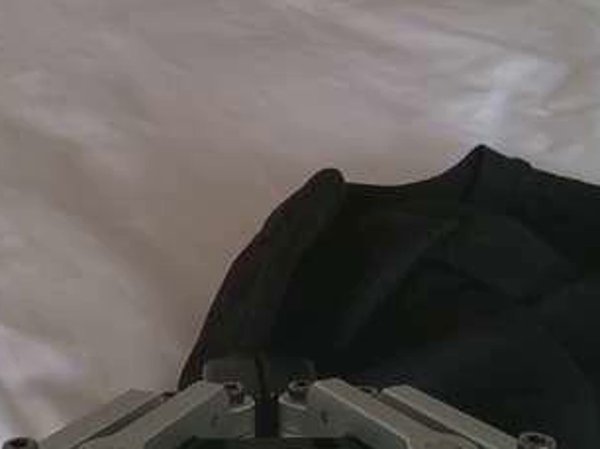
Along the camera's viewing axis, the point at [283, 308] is 26.3 centimeters out.
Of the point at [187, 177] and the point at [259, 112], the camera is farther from the point at [259, 112].
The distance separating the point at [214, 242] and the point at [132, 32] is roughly 31.0 centimeters.
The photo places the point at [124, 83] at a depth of 53.4 centimeters.
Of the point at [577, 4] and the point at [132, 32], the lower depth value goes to the point at [132, 32].
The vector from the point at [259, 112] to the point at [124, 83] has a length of 10.7 centimeters.
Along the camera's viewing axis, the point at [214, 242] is 38.0 centimeters out.
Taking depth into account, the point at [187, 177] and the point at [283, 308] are 18.3 centimeters apart.
